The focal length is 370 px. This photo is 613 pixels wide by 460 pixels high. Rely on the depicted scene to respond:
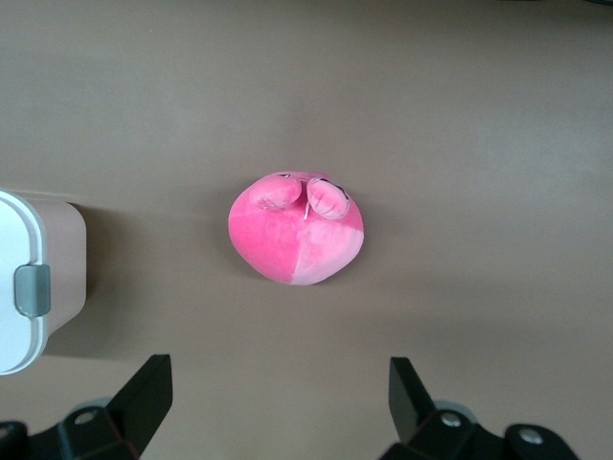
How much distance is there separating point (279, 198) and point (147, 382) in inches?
11.45

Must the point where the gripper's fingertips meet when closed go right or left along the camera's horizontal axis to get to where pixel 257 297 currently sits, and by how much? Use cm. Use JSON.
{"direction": "left", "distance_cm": 7.4}

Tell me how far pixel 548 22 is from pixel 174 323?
0.748 m

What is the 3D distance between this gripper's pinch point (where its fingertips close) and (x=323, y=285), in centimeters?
44.5

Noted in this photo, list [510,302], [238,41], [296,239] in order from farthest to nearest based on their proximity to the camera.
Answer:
[510,302] → [238,41] → [296,239]

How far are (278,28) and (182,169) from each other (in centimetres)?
25.9

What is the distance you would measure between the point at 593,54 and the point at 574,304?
39.2 centimetres

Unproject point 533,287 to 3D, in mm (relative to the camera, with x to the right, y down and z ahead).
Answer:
(369, 93, 606)

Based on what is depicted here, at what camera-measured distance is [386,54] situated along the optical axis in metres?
0.556

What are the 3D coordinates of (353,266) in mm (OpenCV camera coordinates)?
(73, 57, 602)

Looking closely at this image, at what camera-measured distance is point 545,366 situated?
2.049ft

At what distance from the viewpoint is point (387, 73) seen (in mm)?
560

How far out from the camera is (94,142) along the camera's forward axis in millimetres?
576

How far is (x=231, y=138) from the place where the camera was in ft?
1.885

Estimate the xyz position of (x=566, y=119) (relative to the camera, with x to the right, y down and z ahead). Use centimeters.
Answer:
(39.8, -17.3, 56.7)

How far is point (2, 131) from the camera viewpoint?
57.4 cm

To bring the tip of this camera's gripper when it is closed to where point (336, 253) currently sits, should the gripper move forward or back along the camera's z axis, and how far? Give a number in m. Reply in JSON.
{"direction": "forward", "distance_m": 0.320}

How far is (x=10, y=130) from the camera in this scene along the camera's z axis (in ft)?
1.883

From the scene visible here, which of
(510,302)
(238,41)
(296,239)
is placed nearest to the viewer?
(296,239)

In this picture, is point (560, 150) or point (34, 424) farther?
point (34, 424)

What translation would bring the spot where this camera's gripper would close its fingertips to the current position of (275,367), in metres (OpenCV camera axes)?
(-0.046, 0.171, 0.464)

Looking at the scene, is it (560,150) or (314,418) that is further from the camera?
(314,418)

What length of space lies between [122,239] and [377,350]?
0.459 meters

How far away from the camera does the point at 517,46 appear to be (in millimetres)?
553

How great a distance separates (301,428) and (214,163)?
1.559 ft

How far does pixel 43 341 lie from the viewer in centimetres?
48.6

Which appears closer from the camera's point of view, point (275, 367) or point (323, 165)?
point (323, 165)
